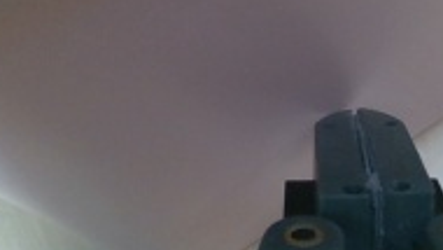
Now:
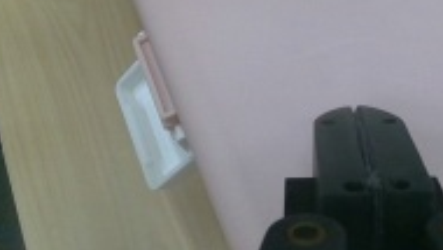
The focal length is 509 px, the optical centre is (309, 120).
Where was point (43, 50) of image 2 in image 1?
out of view
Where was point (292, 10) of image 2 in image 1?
out of view
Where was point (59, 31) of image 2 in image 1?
out of view
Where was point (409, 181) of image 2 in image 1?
on the gripper
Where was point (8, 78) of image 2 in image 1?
out of view
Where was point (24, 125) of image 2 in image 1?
out of view
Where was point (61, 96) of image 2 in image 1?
out of view
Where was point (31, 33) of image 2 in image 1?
out of view
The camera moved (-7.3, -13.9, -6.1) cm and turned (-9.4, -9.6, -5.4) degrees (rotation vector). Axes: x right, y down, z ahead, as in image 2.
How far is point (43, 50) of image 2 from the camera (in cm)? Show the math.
Match in image 1: out of view, so can't triangulate
Estimated depth ≈ 32.8 cm
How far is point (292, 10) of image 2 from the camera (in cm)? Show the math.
Match in image 1: out of view, so can't triangulate
Estimated depth ≈ 15.5 cm
